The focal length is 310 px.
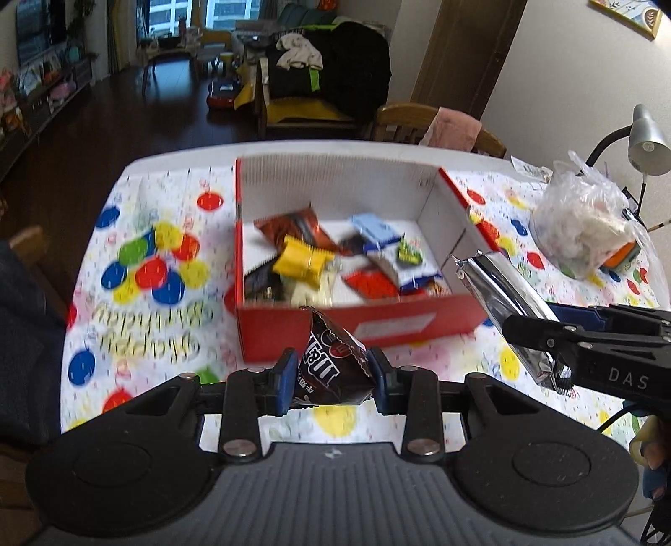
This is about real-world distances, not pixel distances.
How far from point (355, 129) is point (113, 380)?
2.224m

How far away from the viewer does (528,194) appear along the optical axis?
2.090 ft

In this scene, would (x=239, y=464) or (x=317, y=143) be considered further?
(x=317, y=143)

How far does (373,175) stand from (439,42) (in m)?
2.166

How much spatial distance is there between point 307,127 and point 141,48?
7.433 ft

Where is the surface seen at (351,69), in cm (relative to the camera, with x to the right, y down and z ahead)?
(11.8, -129.0, 161.9)

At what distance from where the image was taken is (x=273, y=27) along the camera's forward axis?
9.585ft

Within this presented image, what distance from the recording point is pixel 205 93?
2432mm

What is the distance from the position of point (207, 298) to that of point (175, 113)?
2.561 metres

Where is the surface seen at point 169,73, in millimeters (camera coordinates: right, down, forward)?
(-1960, -2484, 2794)

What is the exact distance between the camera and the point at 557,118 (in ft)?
2.700

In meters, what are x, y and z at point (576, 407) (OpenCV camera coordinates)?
(0.352, 0.183, 0.320)

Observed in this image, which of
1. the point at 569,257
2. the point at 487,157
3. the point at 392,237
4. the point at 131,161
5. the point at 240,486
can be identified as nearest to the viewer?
the point at 240,486

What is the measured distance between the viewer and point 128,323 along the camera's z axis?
0.296 meters

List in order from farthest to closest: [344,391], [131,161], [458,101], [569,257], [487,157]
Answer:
[458,101] → [131,161] → [487,157] → [569,257] → [344,391]

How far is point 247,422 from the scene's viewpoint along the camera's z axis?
0.071m

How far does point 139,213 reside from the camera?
398 mm

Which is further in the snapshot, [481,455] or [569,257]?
[569,257]

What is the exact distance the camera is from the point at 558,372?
14.7 cm

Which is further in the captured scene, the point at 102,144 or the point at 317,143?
the point at 102,144

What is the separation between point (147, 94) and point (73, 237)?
207.8 centimetres

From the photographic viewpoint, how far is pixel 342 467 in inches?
2.16

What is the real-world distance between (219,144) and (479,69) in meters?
2.121
